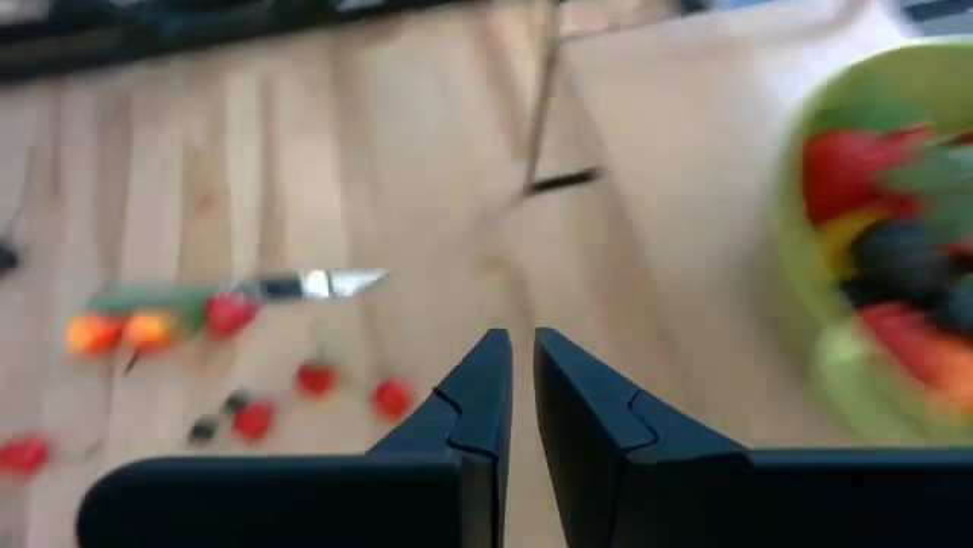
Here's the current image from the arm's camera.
Homework: given the wrist camera view, must the robot's hand move up or down to point directly at the red berry near [25, 451]?
down
I need the approach-axis distance from the fingertips to the red berry near [25, 451]. Measure in centimeters. No need to be exact.
16
How much left-right adjustment before the fingers are lined up with the red berry near [25, 451] (centimeters)? No need to be exact. Use signs: + is left.
30
